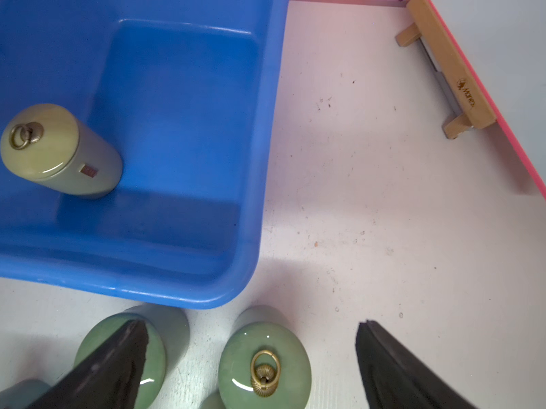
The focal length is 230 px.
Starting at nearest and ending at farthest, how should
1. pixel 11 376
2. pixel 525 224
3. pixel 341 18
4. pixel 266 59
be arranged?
1. pixel 266 59
2. pixel 11 376
3. pixel 525 224
4. pixel 341 18

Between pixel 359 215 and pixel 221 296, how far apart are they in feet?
0.727

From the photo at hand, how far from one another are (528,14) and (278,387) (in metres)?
0.436

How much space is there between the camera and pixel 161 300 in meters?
0.168

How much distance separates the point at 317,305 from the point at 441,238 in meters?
0.186

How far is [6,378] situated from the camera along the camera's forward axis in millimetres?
244

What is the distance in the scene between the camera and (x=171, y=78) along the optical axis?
345mm

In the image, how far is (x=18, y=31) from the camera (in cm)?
24.3

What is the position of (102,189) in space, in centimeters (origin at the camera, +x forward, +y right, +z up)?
(28.3, -22.3, 1.8)

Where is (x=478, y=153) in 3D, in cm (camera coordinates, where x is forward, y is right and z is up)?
(35.1, 29.2, 6.8)

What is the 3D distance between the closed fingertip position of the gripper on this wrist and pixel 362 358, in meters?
0.043

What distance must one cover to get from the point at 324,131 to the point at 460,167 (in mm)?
196

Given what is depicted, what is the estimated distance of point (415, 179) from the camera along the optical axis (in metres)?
0.336

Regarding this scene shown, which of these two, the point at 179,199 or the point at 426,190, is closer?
the point at 179,199

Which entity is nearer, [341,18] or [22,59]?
[22,59]

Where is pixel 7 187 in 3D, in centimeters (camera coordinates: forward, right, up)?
(24.0, -30.5, 1.8)

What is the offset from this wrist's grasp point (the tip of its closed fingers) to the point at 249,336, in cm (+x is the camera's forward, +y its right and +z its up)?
(10.2, -1.4, -5.6)

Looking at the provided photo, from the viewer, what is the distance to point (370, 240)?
31.3 cm

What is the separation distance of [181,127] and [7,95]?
0.189 metres

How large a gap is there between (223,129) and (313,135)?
0.434 ft

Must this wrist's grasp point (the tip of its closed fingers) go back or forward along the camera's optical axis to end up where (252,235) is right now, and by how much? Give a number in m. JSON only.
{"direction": "forward", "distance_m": 0.084}

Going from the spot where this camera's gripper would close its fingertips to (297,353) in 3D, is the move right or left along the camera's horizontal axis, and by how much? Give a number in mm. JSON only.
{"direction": "right", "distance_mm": 27}

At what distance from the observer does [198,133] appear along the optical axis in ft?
1.078

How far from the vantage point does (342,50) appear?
1.236ft

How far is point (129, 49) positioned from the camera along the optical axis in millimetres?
350

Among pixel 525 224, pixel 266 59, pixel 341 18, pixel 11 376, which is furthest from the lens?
pixel 341 18

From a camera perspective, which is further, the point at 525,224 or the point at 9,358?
the point at 525,224
